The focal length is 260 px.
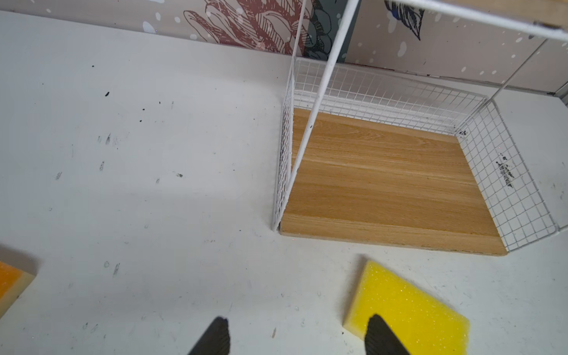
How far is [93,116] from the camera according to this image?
340 millimetres

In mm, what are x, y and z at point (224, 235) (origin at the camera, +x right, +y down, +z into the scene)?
(-64, 59, 286)

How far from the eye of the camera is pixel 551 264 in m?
0.333

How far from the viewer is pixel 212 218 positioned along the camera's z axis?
0.293 meters

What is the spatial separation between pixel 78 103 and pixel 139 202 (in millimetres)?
167

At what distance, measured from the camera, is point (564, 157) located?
462mm

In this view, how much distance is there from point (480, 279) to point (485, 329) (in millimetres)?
54

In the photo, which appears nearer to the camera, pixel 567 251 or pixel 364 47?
pixel 567 251

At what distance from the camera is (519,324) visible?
0.933 ft

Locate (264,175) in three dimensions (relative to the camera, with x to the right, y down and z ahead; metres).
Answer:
(-0.024, -0.002, 0.334)

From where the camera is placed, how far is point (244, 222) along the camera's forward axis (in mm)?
298

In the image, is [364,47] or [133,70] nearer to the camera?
[133,70]

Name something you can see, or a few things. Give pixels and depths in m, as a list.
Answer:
- bottom board (388, 185): 0.339 m

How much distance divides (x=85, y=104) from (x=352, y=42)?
0.452 metres

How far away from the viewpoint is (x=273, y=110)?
397 millimetres

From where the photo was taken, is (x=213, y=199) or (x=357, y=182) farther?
(x=357, y=182)

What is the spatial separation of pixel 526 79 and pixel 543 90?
74mm

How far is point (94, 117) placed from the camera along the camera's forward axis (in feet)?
1.114
